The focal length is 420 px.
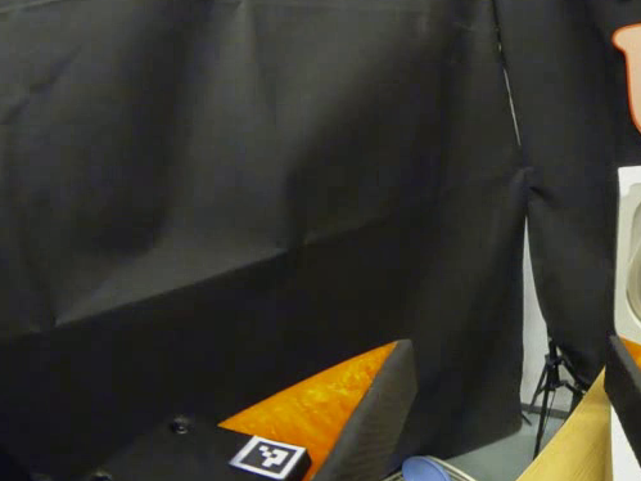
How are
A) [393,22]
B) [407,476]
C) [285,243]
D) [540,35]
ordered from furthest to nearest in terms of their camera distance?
[407,476], [540,35], [393,22], [285,243]

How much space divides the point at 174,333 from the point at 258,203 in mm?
223

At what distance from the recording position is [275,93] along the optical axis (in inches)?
21.57

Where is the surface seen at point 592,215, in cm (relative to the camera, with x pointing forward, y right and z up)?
(85.6, 67.3, 5.8)

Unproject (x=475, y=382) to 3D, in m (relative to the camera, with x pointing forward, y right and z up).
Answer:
(1.009, 0.381, -0.453)

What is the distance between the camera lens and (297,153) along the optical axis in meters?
0.576

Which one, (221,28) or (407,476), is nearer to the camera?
(221,28)

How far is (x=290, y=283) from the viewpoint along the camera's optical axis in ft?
1.945

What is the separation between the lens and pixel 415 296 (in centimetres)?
77.1

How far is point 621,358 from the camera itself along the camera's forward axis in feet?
0.348

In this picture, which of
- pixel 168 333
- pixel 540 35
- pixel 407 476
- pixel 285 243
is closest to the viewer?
pixel 168 333

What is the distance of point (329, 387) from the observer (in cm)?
12.7

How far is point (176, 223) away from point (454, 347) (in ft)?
2.261

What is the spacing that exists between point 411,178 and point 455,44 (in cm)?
39.1

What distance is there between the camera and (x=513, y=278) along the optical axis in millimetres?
1026

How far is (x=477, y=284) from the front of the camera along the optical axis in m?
0.911

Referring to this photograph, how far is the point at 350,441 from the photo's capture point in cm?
9.6

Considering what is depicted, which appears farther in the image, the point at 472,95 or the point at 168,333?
the point at 472,95

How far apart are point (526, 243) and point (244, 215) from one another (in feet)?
2.738

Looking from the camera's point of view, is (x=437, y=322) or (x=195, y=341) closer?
(x=195, y=341)

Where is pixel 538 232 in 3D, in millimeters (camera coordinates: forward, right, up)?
(982, 578, 16)

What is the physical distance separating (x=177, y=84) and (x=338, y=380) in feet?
1.541

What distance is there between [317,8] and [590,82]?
0.671 metres
